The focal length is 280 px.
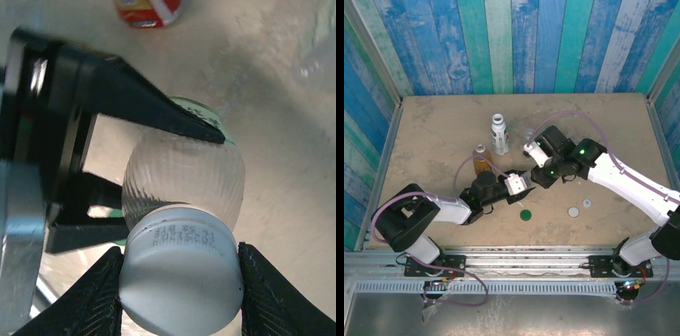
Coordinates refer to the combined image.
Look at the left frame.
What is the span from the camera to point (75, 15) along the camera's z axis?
0.967 ft

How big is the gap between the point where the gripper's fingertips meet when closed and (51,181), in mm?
69

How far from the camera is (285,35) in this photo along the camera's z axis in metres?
0.268

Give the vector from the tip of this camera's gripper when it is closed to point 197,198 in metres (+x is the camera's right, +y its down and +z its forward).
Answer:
(0.009, -0.017, 0.036)

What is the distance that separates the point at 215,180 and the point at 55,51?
0.293 feet

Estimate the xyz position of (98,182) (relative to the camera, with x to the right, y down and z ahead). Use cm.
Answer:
(-4.7, 1.0, 18.6)

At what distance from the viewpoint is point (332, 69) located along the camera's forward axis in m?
0.262

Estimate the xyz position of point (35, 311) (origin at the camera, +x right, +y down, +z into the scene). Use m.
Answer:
(-0.139, 0.151, 0.290)

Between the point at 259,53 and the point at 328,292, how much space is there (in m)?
0.245

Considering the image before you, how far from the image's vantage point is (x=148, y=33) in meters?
0.285

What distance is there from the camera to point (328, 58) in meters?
0.263

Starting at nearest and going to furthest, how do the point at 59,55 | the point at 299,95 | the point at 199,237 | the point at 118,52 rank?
1. the point at 199,237
2. the point at 59,55
3. the point at 299,95
4. the point at 118,52

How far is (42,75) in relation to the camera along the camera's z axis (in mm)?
111

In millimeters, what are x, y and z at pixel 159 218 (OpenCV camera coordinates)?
(-3, 16, 88)

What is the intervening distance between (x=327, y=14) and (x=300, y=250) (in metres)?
0.205

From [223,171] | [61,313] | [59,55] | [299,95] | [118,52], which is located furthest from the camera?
[118,52]

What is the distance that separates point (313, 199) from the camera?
0.860ft

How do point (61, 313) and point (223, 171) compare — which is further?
point (223, 171)

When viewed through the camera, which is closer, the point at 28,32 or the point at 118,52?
the point at 28,32

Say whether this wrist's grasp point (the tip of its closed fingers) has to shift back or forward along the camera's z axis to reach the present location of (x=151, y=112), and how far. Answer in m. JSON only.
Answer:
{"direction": "forward", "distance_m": 0.029}

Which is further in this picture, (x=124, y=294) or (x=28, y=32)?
(x=28, y=32)

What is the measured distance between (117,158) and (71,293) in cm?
22.6

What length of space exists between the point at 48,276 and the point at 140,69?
0.238 metres

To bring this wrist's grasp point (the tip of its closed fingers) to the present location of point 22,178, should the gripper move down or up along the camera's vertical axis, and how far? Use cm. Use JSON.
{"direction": "up", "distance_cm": 2.9}

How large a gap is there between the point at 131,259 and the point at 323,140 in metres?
0.250

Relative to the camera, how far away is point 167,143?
137 mm

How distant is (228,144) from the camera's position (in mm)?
148
